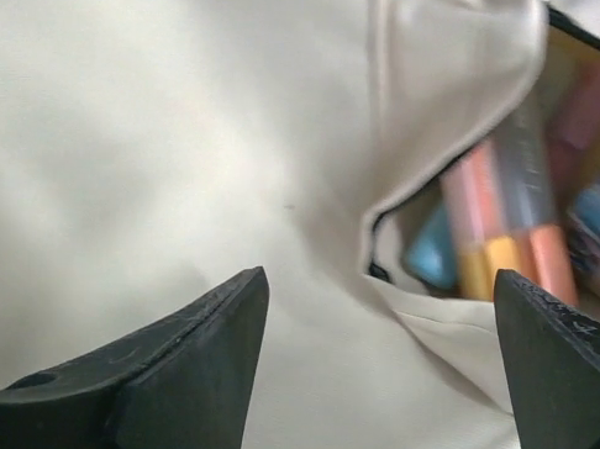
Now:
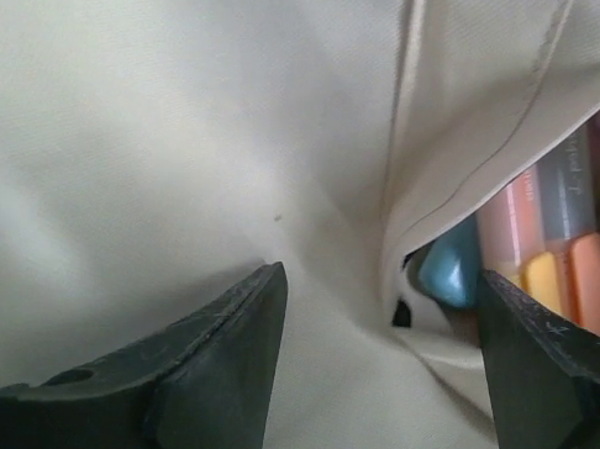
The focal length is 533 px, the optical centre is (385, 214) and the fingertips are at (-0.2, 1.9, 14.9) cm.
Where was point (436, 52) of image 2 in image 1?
[398, 74]
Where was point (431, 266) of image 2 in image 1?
[416, 250]
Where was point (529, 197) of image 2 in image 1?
[487, 190]
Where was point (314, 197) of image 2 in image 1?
[318, 190]
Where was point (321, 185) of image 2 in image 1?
[324, 181]
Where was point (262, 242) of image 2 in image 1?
[273, 226]
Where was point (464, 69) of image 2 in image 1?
[419, 85]
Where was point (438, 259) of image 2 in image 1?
[421, 244]
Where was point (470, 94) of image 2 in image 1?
[427, 104]
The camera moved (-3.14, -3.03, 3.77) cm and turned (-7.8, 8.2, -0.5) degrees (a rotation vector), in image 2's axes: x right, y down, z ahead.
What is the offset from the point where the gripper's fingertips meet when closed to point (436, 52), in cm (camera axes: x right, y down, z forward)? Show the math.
Match in image 1: (398, 74)
Lens distortion: small
With the camera's turn undone = (398, 74) rotated by (7.8, -8.2, 0.5) degrees = (322, -9)
Shift in x = 322 − 436 = -114 px
Pixels from centre = 322 − 385 = -63 px
Depth = (focal length × move right − pixels from centre × move ahead) ÷ shift = (533 × (-3.14) − (-63) × 3.77) ÷ (-114) = (-1673.62 − (-237.51)) ÷ (-114) = -1436.11 ÷ (-114) = 12.6 cm
Right of the camera = (x − centre x) × depth ÷ focal length = (436 − 385) × 12.6 ÷ 533 = 1.2 cm
Down from the camera = (y − centre y) × depth ÷ focal length = (52 − 214) × 12.6 ÷ 533 = -3.8 cm
From the fingertips = (right, down, depth) − fingertips = (1.2, -3.8, 12.6) − (-0.2, 1.9, 14.9) = (1.4, -5.7, -2.3) cm
Between the fingers? no
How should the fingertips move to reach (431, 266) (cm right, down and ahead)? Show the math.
Match in image 1: (416, 250)
Lens distortion: small
With the camera's turn undone = (416, 250) rotated by (7.8, -8.2, 0.5) degrees = (339, 177)
Shift in x = 339 − 431 = -92 px
Pixels from centre = 339 − 385 = -46 px
Depth = (focal length × move right − pixels from centre × move ahead) ÷ shift = (533 × (-3.14) − (-46) × 3.77) ÷ (-92) = (-1673.62 − (-173.42)) ÷ (-92) = -1500.2 ÷ (-92) = 16.3 cm
Right of the camera = (x − centre x) × depth ÷ focal length = (431 − 385) × 16.3 ÷ 533 = 1.4 cm
Down from the camera = (y − centre y) × depth ÷ focal length = (266 − 214) × 16.3 ÷ 533 = 1.6 cm
From the fingertips = (right, down, depth) − fingertips = (1.4, 1.6, 16.3) − (-0.2, 1.9, 14.9) = (1.6, -0.3, 1.4) cm
Between the fingers? maybe
